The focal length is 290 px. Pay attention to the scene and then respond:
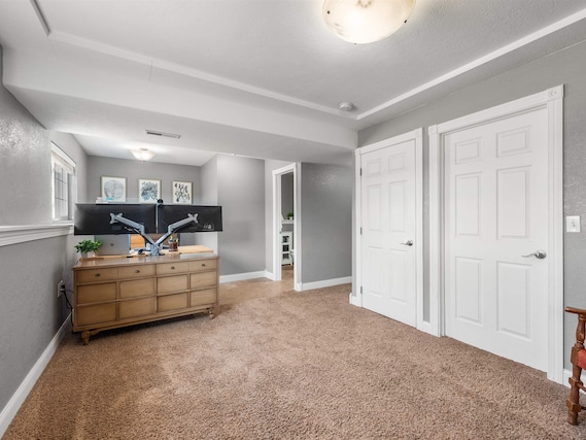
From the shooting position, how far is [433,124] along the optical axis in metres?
2.70

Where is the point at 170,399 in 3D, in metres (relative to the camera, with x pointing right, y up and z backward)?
(-0.76, -1.12, -1.83)

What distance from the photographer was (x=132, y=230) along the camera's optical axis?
3213 mm

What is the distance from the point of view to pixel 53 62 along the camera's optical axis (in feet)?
6.84

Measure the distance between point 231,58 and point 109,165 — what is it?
14.4 feet

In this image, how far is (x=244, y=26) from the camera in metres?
1.76

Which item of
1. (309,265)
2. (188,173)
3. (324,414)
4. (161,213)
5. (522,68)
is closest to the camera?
(324,414)

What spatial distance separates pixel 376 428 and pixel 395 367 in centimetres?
70

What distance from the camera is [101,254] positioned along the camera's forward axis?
10.7 feet

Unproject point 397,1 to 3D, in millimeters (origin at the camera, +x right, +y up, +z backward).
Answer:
(488, 1021, -1334)

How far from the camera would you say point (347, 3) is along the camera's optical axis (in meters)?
1.37

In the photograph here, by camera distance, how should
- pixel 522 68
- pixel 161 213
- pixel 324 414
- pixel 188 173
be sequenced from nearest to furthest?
pixel 324 414 → pixel 522 68 → pixel 161 213 → pixel 188 173

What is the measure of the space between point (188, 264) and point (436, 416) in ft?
8.45

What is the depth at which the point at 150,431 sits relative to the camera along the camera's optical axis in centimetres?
156

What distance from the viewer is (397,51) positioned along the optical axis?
198cm

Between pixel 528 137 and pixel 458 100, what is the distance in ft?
2.21

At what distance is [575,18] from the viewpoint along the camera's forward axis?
160 cm

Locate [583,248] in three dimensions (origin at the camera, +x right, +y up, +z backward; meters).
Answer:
(1.86, -0.18, -1.78)

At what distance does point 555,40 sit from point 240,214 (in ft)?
15.2

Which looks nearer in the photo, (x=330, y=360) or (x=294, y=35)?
(x=294, y=35)

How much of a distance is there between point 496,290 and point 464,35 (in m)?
1.89

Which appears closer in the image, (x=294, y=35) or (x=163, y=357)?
(x=294, y=35)

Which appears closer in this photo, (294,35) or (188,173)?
(294,35)
